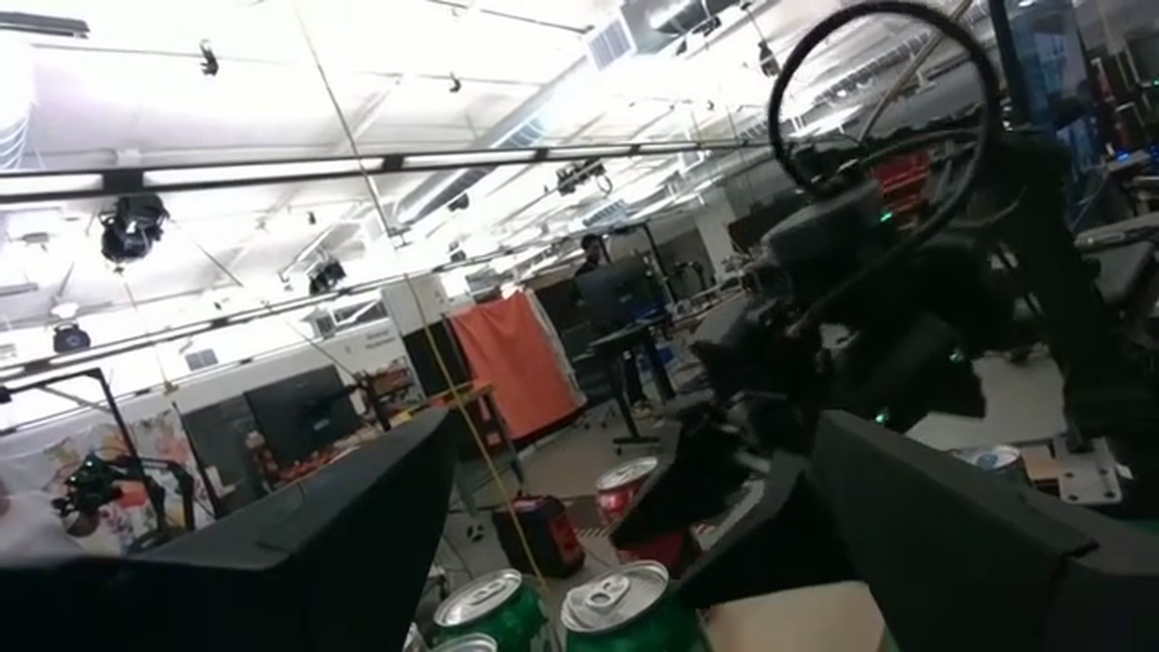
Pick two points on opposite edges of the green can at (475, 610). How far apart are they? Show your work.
Actual size ≈ 6.3 cm
Endpoints: (437, 610), (544, 610)
Apparent size = 544 − 437 = 107 px
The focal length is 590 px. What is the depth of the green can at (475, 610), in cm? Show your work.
Distance from the camera = focal length × actual size / apparent size = 590 × 6.3 / 107 = 34.7 cm
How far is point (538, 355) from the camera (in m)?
5.557
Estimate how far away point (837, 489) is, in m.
0.098
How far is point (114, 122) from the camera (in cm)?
285.9
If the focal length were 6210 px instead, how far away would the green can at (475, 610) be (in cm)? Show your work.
Distance from the camera = focal length × actual size / apparent size = 6210 × 6.3 / 107 = 365.6 cm
